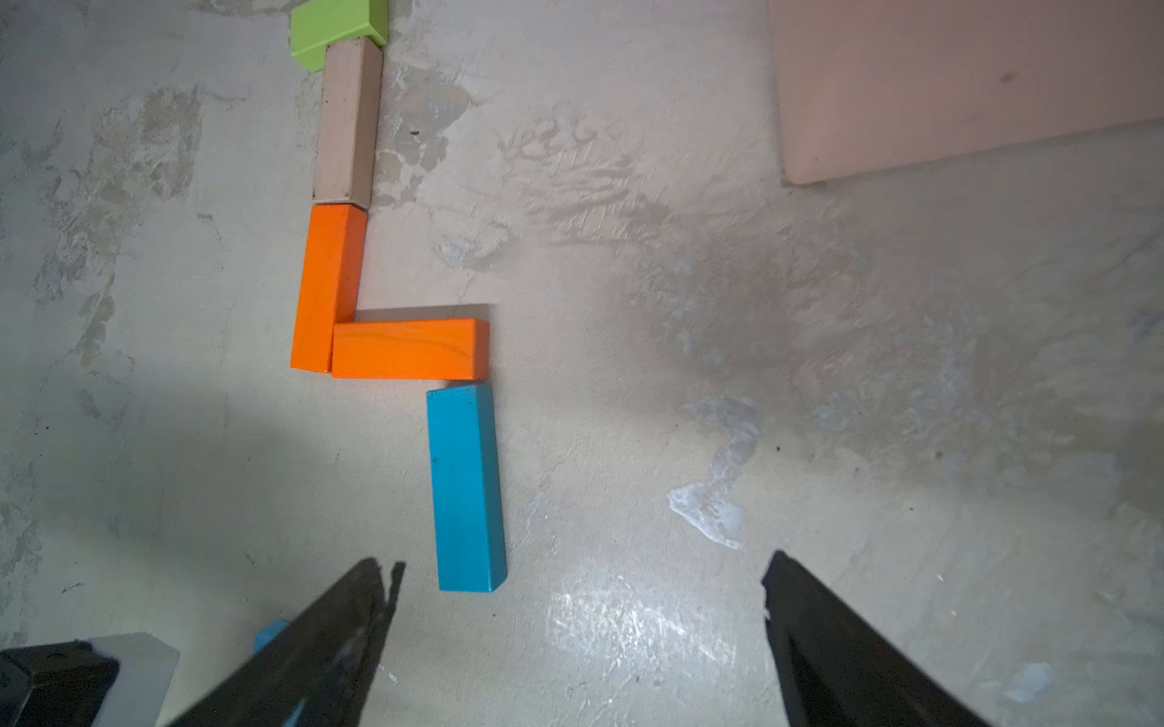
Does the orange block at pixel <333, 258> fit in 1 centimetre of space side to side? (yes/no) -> No.
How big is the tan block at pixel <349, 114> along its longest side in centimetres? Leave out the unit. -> 9.2
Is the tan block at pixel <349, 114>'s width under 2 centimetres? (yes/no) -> No.
